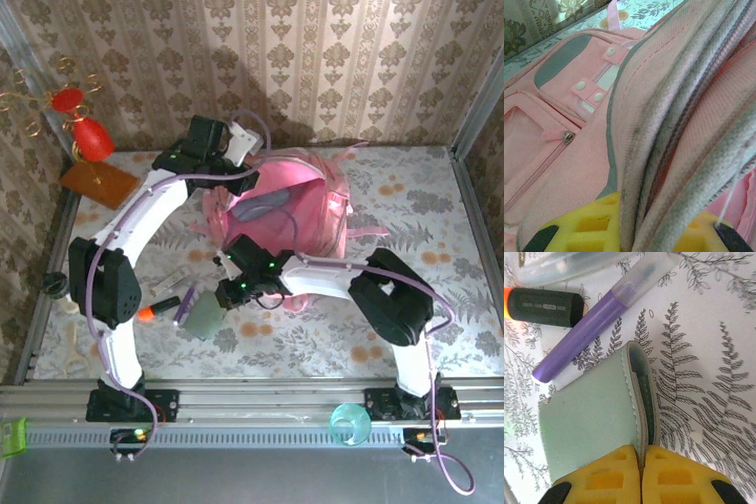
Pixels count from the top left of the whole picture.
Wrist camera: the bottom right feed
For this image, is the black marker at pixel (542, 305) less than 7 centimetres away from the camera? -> No.
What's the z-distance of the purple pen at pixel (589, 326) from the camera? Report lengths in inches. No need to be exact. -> ~5 inches.
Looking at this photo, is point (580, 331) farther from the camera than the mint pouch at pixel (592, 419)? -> Yes.
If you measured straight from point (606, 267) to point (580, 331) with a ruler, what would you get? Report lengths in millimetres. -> ~46 millimetres.
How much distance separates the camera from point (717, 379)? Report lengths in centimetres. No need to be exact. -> ~11 centimetres.
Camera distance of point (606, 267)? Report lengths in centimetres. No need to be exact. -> ~14 centimetres.
